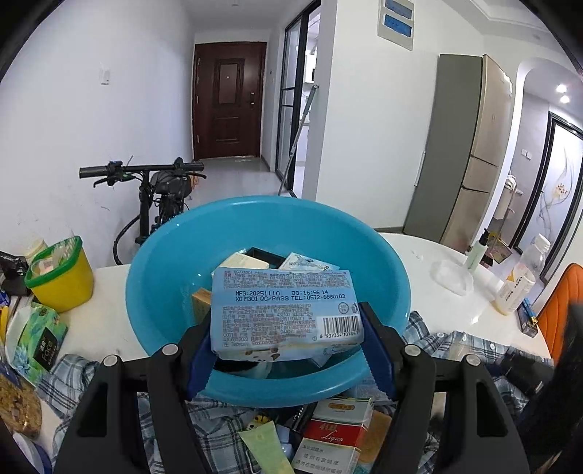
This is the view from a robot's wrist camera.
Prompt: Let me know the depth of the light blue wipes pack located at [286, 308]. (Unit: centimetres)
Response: 9.8 cm

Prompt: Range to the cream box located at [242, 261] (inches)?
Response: 12.0 in

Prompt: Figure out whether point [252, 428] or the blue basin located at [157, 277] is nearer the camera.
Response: Point [252, 428]

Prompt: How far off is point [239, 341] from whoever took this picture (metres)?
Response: 0.085 m

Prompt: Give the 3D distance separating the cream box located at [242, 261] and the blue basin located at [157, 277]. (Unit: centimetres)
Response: 12.0 cm

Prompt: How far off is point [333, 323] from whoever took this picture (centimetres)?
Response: 9.8 cm

